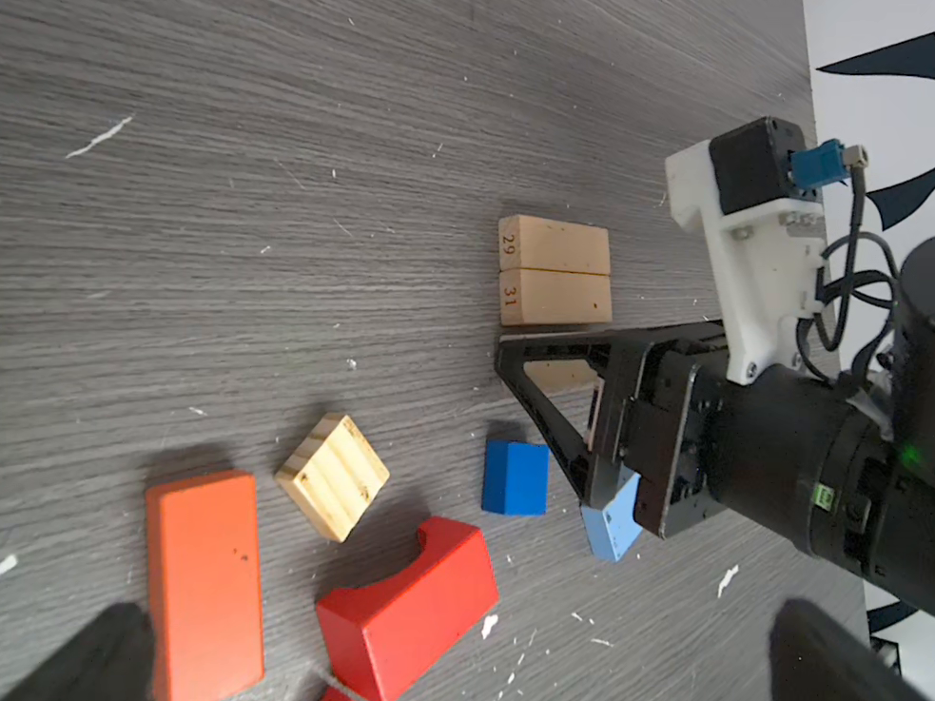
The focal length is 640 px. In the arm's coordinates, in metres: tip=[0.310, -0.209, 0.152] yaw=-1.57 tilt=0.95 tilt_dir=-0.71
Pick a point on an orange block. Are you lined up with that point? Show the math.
Orange block: at (204, 510)
Where the gripper would land if it went straight down: (148, 533)
Gap right in the picture: about 0.015 m
Gap up in the picture: about 0.005 m
Picture right, in the arm's axes = (cos(yaw), sin(yaw)) = (cos(-1.57), sin(-1.57)) = (0.001, -1.000)
Picture up, in the arm's axes = (-sin(yaw), cos(yaw)) = (1.000, 0.001)
Move = gap right * picture right + gap up * picture up = 0.015 * (0.001, -1.000) + 0.005 * (1.000, 0.001) = (0.005, -0.015) m
Goal = tip + move = (0.310, -0.209) + (0.005, -0.015) = (0.315, -0.224) m
Distance to move = sqrt(0.005^2 + (-0.015)^2) = 0.016 m
Lined up (within 0.02 m)? 0.016 < 0.02, so yes
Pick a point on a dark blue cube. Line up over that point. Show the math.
Dark blue cube: at (516, 482)
Where the gripper would land if it went straight down: (148, 533)
Gap right in the picture: about 0.156 m
Gap up in the picture: about 0.003 m
Picture right, in the arm's axes = (cos(yaw), sin(yaw)) = (cos(-1.57), sin(-1.57)) = (0.001, -1.000)
Picture up, in the arm's axes = (-sin(yaw), cos(yaw)) = (1.000, 0.001)
Move = gap right * picture right + gap up * picture up = 0.156 * (0.001, -1.000) + 0.003 * (1.000, 0.001) = (0.003, -0.156) m
Goal = tip + move = (0.310, -0.209) + (0.003, -0.156) = (0.313, -0.365) m
Distance to move = sqrt(0.003^2 + (-0.156)^2) = 0.156 m
Lined up before the move (within 0.02 m)? 0.156 >= 0.02, so no
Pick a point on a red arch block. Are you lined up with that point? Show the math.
Red arch block: at (395, 621)
Where the gripper would land if it went straight down: (148, 533)
Gap right in the picture: about 0.078 m
Gap up in the picture: about -0.034 m
Picture right, in the arm's axes = (cos(yaw), sin(yaw)) = (cos(-1.57), sin(-1.57)) = (0.001, -1.000)
Picture up, in the arm's axes = (-sin(yaw), cos(yaw)) = (1.000, 0.001)
Move = gap right * picture right + gap up * picture up = 0.078 * (0.001, -1.000) + (-0.034) * (1.000, 0.001) = (-0.034, -0.078) m
Goal = tip + move = (0.310, -0.209) + (-0.034, -0.078) = (0.276, -0.287) m
Distance to move = sqrt((-0.034)^2 + (-0.078)^2) = 0.085 m
Lined up (within 0.02 m)? 0.085 >= 0.02, so no
